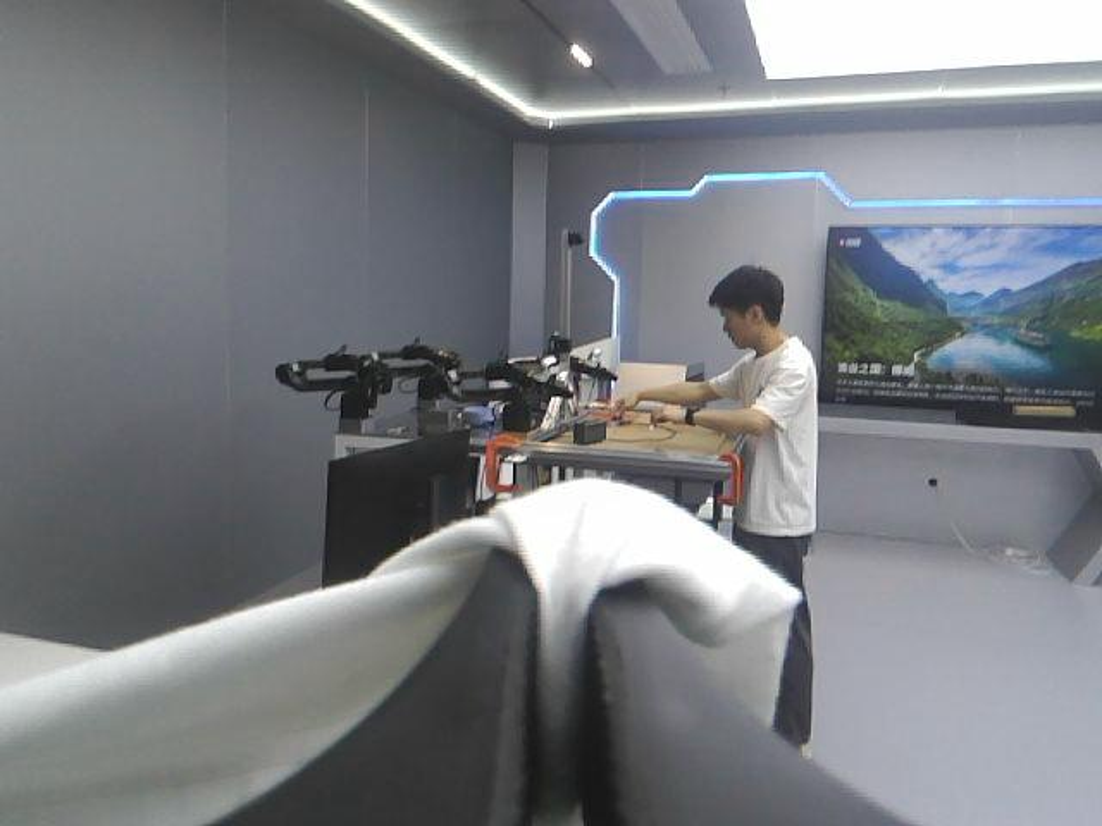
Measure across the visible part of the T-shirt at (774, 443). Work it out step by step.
Real size ≈ 53.5 cm
Edge pixels: (758, 356), (792, 534)
Apparent size = √((792 - 758)² + (534 - 356)²) = 181 px
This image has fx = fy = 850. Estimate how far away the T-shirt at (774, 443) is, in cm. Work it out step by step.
Distance = focal length × real size / apparent size = 850 × 53.5 / 181 = 251.2 cm
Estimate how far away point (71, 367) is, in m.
2.55
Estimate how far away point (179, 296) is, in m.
2.94
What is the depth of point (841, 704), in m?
3.02
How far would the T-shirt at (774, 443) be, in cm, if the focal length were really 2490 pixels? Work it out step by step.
Distance = focal length × real size / apparent size = 2490 × 53.5 / 181 = 736.0 cm
